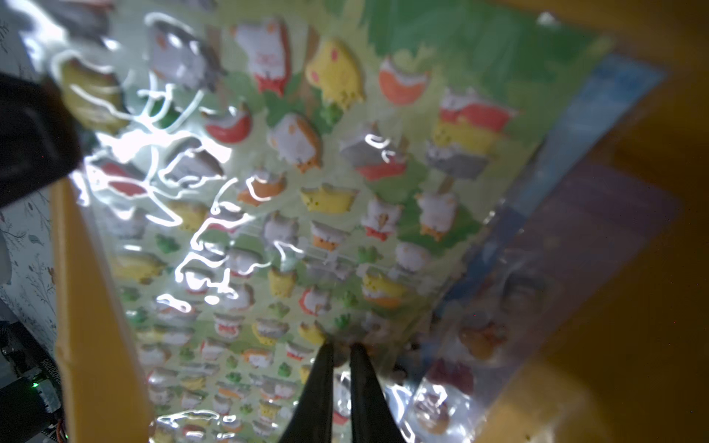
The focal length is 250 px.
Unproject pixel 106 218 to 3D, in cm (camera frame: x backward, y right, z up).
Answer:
(-7.2, -6.9, 0.0)

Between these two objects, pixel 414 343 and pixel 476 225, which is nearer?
pixel 476 225

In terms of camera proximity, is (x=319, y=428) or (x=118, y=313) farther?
(x=118, y=313)

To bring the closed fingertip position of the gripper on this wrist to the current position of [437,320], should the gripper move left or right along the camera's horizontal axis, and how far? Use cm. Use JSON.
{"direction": "right", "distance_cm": 3.2}

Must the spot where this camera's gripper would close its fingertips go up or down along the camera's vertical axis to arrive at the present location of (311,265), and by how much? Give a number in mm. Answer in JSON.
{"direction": "up", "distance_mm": 37}

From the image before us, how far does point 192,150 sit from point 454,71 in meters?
0.06

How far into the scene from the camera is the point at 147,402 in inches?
4.98

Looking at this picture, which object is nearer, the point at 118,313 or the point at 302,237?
the point at 302,237

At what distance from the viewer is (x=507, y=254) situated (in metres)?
0.07

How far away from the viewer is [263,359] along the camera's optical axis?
0.10 m

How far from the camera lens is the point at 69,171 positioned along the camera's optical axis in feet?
0.19

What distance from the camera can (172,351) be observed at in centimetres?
10.6

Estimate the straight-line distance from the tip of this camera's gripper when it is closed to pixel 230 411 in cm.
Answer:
8.1

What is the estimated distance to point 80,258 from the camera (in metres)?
0.08

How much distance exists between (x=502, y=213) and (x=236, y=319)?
0.09m

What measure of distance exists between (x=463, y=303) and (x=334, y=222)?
0.05m

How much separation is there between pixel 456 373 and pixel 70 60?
137mm

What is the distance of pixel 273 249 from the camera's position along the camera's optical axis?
7.5 cm

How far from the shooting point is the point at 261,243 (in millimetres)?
74

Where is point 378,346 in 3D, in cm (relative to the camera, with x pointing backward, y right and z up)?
(-9.4, 1.3, -4.5)

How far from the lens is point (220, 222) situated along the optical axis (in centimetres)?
7.2

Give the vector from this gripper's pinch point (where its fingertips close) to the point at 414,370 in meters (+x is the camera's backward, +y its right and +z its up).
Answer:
(-0.001, 0.027, -0.005)

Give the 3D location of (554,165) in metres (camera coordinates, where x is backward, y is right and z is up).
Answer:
(-0.057, 0.049, 0.011)

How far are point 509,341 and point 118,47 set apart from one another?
0.421 ft

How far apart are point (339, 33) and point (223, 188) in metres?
0.04
